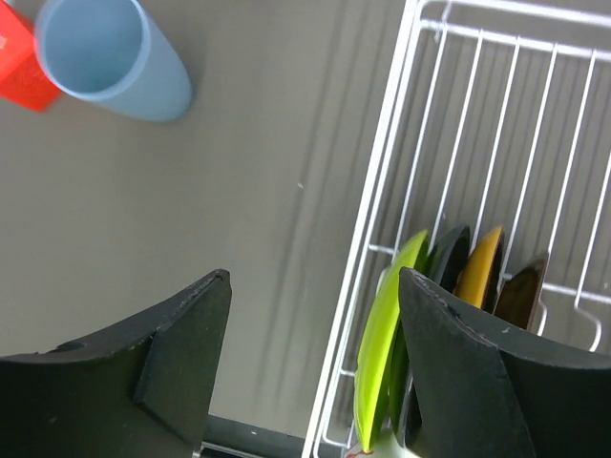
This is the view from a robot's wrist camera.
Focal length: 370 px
fingertip-to-red cube distance	34 cm
the pale blue cup left-right relation to gripper	left
approach-axis distance from the jaw tips to the pale blue cup	21 cm
